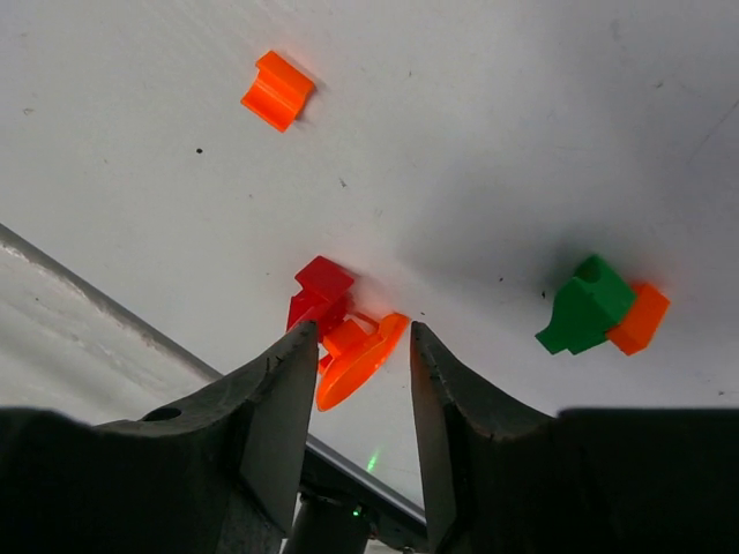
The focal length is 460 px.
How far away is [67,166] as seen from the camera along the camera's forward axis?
0.20 metres

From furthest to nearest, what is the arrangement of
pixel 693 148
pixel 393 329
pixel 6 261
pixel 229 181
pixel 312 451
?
pixel 312 451 → pixel 6 261 → pixel 393 329 → pixel 229 181 → pixel 693 148

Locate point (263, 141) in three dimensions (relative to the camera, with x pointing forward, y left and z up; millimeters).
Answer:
(156, 40, 46)

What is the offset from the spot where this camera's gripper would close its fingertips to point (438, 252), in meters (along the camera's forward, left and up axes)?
(0.018, -0.027, 0.027)

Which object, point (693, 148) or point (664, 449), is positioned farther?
point (693, 148)

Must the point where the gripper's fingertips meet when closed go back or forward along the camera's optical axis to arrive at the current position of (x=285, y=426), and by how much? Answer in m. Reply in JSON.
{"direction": "back", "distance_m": 0.048}

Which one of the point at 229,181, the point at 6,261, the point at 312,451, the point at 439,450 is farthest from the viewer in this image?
the point at 312,451

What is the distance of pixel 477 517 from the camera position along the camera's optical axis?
0.193 ft

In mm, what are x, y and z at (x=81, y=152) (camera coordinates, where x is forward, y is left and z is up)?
(190, 126, 52)

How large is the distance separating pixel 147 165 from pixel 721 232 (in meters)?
0.20

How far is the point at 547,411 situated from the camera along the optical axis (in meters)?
0.22

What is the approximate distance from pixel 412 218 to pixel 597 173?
0.06 metres

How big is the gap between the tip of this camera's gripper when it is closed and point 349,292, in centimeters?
5.2

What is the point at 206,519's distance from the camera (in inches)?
2.47

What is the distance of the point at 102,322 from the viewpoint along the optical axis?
0.973 ft

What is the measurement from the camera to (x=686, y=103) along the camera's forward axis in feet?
0.35

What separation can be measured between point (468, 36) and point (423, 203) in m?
0.06

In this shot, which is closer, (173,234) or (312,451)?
(173,234)

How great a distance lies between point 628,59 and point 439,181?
6.0cm

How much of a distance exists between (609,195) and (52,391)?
0.59 m

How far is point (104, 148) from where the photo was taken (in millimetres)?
184

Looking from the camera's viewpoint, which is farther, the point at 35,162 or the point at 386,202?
the point at 35,162

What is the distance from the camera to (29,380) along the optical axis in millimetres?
501

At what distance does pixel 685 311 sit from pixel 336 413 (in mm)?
208

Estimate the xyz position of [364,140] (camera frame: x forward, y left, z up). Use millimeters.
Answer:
(143, 5, 43)

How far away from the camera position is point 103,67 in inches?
6.10

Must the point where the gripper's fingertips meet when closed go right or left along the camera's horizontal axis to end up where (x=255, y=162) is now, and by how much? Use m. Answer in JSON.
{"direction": "left", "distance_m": 0.039}
